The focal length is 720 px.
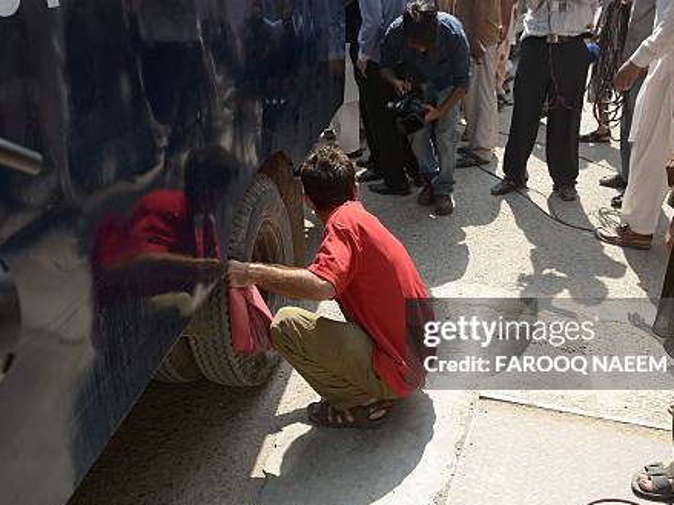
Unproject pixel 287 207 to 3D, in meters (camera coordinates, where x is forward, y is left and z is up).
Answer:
(3.26, 0.22, 0.20)

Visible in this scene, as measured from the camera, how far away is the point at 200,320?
96.7 inches

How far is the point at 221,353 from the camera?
2.56 metres

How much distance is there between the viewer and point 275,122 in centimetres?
286

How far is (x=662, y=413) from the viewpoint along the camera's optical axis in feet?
9.08

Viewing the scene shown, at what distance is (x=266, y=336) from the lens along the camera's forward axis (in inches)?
106

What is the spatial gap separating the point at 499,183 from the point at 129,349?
3.97m

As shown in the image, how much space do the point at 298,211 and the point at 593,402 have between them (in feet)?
5.03

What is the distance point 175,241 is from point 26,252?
64cm

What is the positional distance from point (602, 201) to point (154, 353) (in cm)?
392

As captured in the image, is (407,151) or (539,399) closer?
(539,399)

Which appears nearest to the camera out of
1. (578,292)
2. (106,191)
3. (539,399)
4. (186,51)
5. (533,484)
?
(106,191)

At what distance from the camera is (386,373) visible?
8.49 feet

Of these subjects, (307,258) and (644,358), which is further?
(307,258)

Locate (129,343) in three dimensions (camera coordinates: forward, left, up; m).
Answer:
(1.67, 0.48, -0.21)

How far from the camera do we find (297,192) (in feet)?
11.1

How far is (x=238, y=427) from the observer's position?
2.74m

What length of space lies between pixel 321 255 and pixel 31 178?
1268 mm

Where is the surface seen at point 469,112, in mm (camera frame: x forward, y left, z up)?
(5893, -1081, 1146)

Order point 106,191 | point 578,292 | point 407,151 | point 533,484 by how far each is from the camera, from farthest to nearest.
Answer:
point 407,151 > point 578,292 > point 533,484 > point 106,191

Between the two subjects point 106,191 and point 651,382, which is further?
point 651,382

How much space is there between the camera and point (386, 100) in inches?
198

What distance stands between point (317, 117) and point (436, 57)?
3.82 feet
